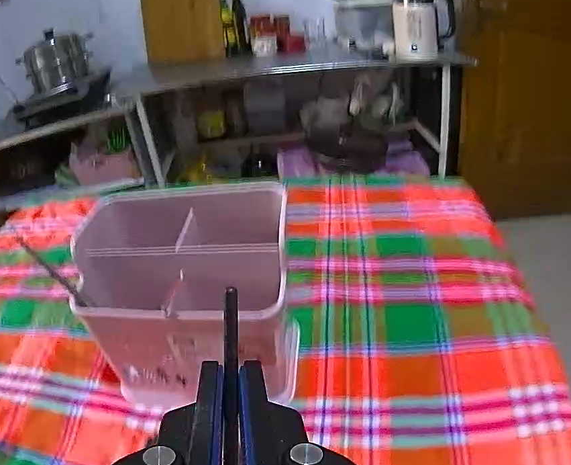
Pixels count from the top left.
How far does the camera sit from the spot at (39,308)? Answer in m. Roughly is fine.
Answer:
Looks like 0.40 m.
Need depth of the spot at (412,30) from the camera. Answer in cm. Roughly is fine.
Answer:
Around 115 cm.
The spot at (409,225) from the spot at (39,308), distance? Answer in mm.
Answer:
Close to 439 mm.
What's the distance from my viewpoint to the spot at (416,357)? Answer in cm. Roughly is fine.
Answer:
It's about 32 cm away.
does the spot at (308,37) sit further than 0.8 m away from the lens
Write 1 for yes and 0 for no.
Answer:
1
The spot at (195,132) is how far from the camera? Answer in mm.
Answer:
I'd say 1599 mm.
